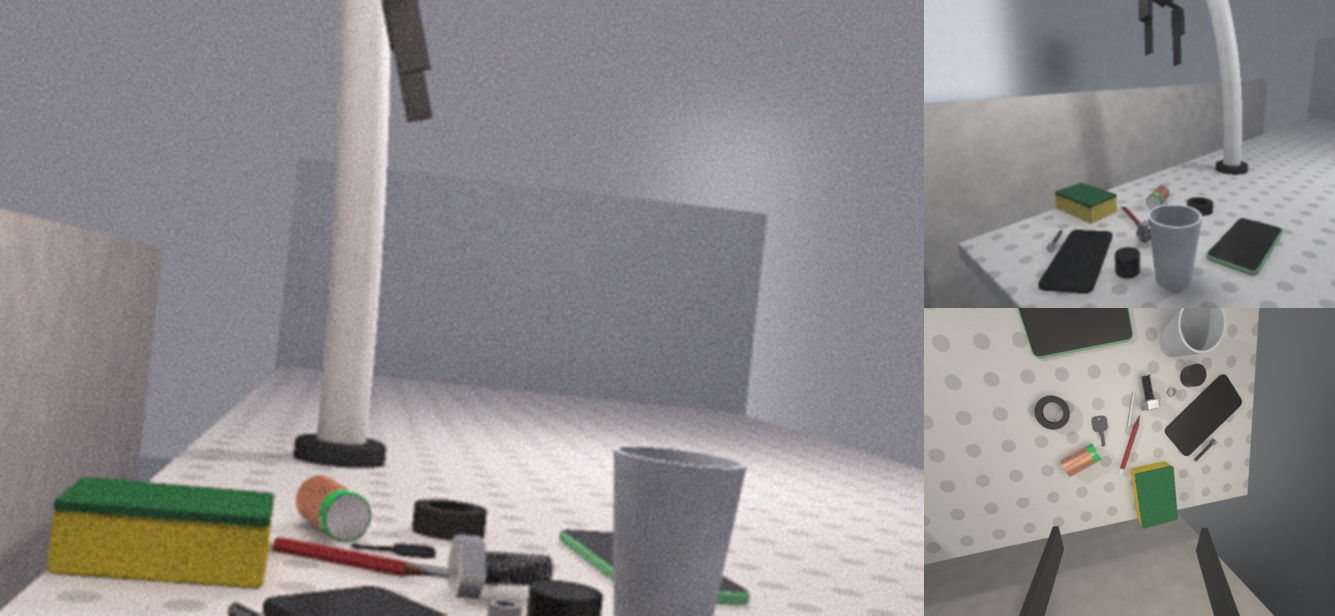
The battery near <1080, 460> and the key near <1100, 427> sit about 6.9 centimeters from each other.
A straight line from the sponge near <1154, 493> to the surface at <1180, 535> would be 48.2 centimeters long.
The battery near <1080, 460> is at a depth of 36.9 centimeters.
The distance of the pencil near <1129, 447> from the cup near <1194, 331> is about 21.5 centimeters.
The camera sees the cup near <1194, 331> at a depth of 35.9 centimeters.
